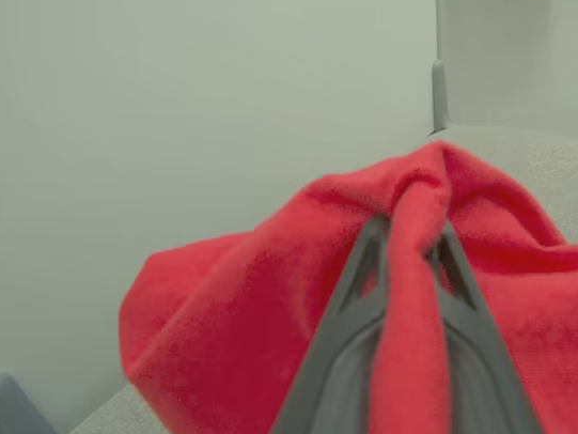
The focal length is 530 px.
depth of the spot at pixel (180, 93)
(in cm) Roughly is fine. Leave out the unit. Answer: 66
Depth comparison between the spot at pixel (5, 13) and the spot at pixel (287, 138): which is farther? Answer: spot at pixel (287, 138)
Which has the lower depth value, the spot at pixel (100, 349) or the spot at pixel (8, 156)? Answer: spot at pixel (8, 156)
